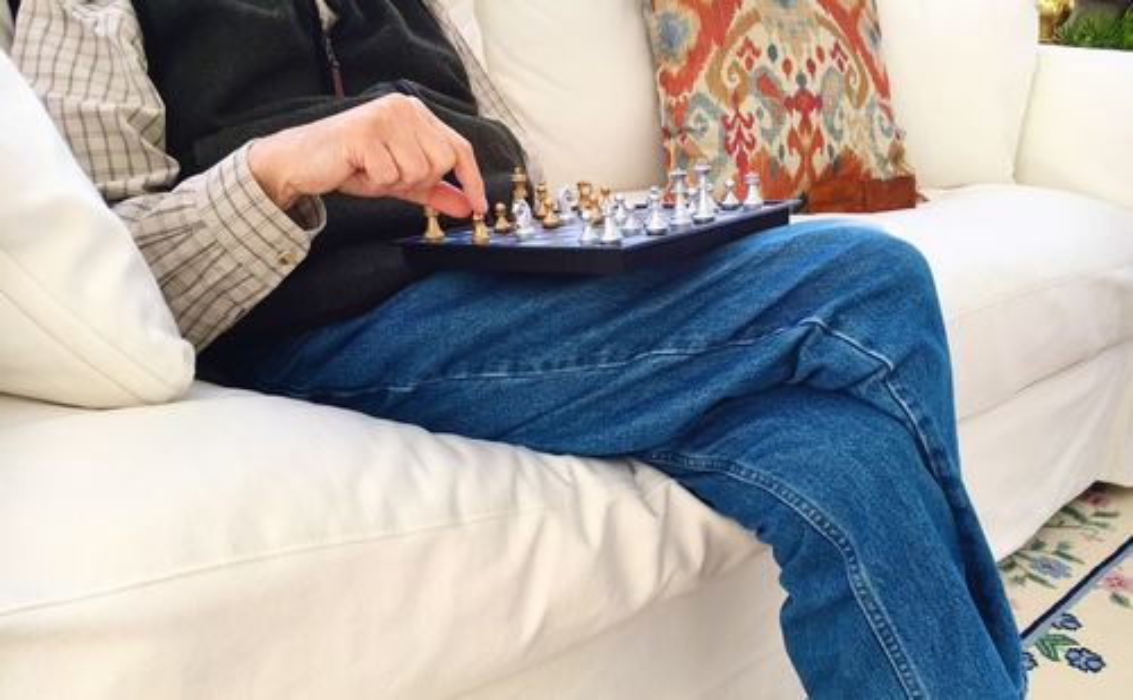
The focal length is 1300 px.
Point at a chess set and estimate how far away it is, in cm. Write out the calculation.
Position in the image: (597, 227)
Opposite edges: (406, 250), (796, 205)
Size in pixels = sqrt((796 - 406)^2 + (250 - 205)^2) = 393 px
Physical size: about 27.5 cm
Depth = focal length * physical size / size in pixels = 1300 * 27.5 / 393 = 91.0 cm
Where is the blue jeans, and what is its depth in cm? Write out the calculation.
Position in the image: (723, 420)
Opposite edges: (207, 359), (982, 535)
Size in pixels = sqrt((982 - 207)^2 + (535 - 359)^2) = 795 px
Physical size: about 53.6 cm
Depth = focal length * physical size / size in pixels = 1300 * 53.6 / 795 = 87.6 cm
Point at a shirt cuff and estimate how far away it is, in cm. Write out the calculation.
Position in the image: (259, 220)
Opposite edges: (209, 171), (300, 261)
Size in pixels = sqrt((300 - 209)^2 + (261 - 171)^2) = 128 px
Physical size: about 8.9 cm
Depth = focal length * physical size / size in pixels = 1300 * 8.9 / 128 = 90.4 cm
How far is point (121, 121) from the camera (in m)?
0.963
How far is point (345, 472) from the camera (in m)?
0.791
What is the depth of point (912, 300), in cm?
89.0
